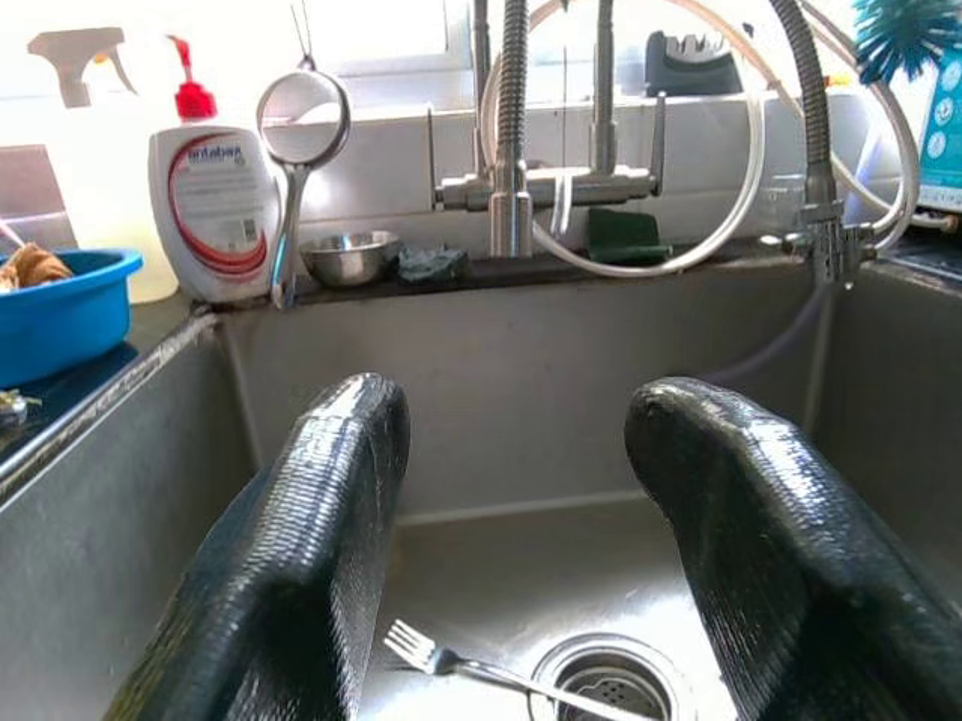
the plastic bottle near x=215, y=199 distance to camera - 452 mm
the smaller steel bowl near x=349, y=259 width estimate - 72 mm
depth at the smaller steel bowl near x=349, y=259 - 475 mm
